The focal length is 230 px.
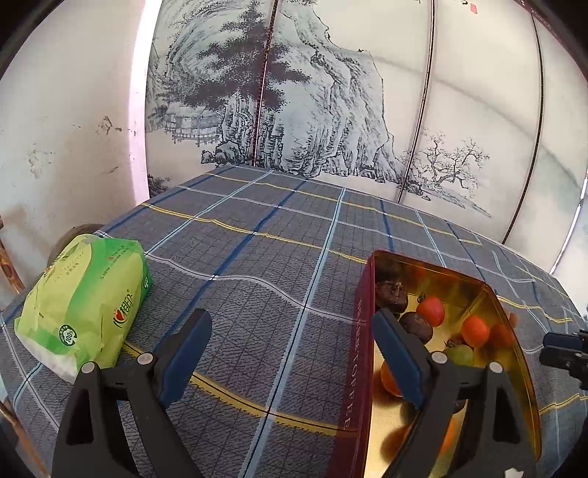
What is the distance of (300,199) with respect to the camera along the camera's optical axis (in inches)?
18.07

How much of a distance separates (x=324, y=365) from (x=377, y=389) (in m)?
0.049

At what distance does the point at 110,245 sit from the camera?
157 mm

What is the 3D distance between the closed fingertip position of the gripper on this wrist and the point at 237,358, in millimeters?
63

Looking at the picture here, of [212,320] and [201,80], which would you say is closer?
[212,320]

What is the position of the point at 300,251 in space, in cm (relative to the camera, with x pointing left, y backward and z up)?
(-1.0, -29.5, -0.2)

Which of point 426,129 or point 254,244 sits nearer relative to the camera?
point 254,244

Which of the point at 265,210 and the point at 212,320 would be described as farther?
the point at 265,210

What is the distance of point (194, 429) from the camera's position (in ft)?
0.325

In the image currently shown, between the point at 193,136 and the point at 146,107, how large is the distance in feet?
0.917

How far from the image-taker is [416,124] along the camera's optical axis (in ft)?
1.787

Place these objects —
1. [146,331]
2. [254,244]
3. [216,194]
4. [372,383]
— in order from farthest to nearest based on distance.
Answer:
[216,194] > [254,244] > [146,331] > [372,383]

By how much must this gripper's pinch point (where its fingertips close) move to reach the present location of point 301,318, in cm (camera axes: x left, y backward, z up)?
(-0.8, -7.3, -3.0)

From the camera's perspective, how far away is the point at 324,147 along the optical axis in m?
0.645

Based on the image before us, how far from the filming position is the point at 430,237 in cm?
41.4

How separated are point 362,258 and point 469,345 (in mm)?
188

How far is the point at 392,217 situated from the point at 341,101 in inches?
15.08

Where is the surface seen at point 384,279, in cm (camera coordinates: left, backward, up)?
(-10.4, -24.1, -3.5)

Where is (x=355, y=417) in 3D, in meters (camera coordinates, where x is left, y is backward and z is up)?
(-0.036, -0.101, -0.097)

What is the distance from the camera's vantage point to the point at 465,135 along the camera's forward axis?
49.8cm

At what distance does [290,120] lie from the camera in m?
0.611

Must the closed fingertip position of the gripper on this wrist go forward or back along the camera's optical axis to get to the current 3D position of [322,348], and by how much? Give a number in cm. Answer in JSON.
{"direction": "forward", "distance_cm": 4.9}

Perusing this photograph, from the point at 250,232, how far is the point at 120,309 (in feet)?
0.695

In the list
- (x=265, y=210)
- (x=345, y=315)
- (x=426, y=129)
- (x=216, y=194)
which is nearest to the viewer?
(x=345, y=315)

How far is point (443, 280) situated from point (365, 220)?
0.721ft

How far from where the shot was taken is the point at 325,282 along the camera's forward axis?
250 millimetres

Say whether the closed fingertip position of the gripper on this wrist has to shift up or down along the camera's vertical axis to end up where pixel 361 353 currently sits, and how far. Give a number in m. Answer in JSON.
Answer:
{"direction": "down", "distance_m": 0.037}
